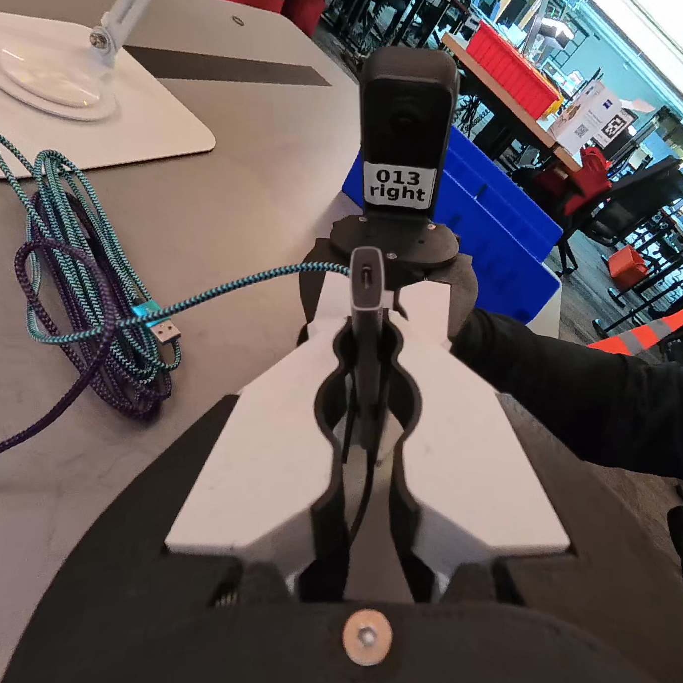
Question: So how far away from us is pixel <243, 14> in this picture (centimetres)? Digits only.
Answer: 70

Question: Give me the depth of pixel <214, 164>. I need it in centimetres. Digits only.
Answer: 41

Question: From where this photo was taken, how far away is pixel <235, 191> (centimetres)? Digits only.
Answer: 40

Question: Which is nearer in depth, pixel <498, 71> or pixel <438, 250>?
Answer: pixel <438, 250>

